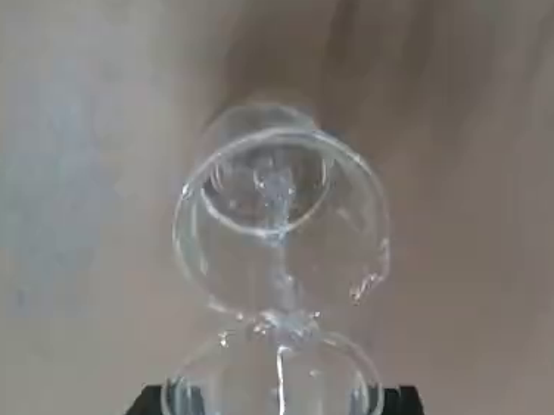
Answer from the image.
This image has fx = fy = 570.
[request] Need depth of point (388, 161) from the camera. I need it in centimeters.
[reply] 30.0 centimeters
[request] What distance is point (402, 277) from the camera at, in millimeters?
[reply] 324 millimeters
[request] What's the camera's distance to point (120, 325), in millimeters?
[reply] 317 millimeters
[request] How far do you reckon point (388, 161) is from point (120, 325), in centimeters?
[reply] 17.1 centimeters
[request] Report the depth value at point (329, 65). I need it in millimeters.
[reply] 281 millimeters
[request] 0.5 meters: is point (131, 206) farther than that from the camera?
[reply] nope
